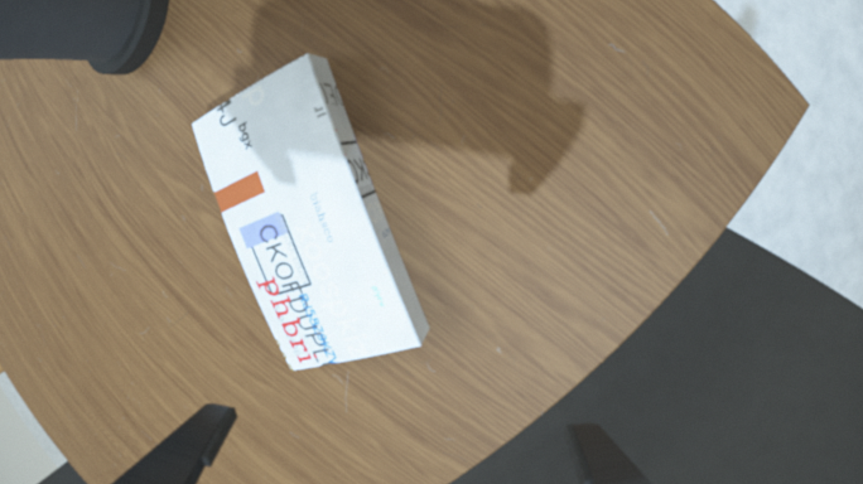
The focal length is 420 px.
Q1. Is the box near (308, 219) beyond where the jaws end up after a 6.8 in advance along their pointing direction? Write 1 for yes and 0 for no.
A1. 0

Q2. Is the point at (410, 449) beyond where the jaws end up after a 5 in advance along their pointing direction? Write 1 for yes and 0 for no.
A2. 0

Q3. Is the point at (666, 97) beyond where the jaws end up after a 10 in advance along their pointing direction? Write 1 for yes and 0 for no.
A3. 0

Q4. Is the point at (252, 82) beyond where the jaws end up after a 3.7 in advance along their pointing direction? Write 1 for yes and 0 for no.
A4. 1

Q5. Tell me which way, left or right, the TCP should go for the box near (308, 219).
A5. left

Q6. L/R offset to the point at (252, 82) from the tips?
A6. 9 cm left

